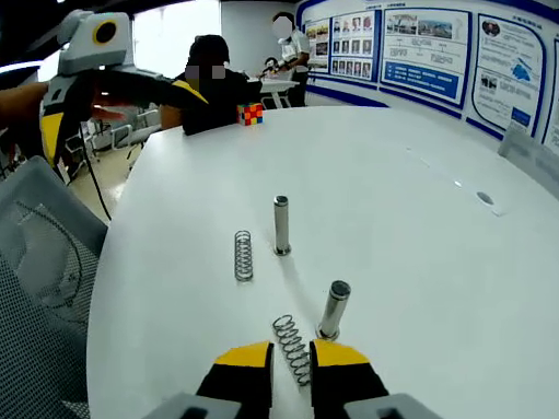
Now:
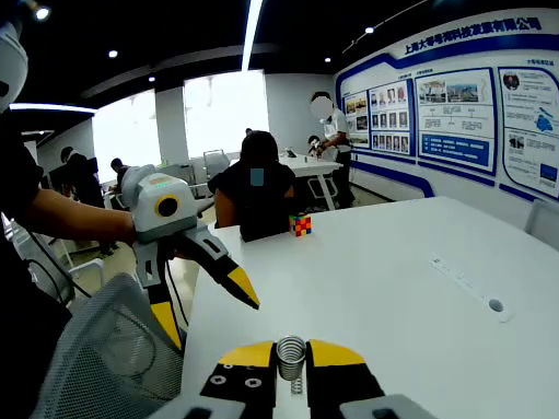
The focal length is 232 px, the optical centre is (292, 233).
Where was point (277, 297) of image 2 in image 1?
[221, 175]
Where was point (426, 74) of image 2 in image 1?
[397, 7]
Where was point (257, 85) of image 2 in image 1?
[213, 13]
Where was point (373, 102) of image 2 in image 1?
[336, 29]
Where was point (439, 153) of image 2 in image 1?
[403, 81]
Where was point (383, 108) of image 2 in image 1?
[346, 35]
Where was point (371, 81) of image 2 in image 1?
[336, 10]
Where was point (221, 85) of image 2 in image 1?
[173, 16]
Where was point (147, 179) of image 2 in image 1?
moved
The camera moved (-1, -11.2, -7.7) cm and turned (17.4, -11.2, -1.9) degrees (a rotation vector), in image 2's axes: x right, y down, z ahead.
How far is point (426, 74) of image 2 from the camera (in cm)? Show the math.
Same point in image 1: (397, 7)
Lens distortion: too large to triangulate
Depth: about 190.9 cm
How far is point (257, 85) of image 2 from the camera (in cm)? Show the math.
Same point in image 1: (213, 13)
Lens distortion: too large to triangulate
Depth: about 400.2 cm
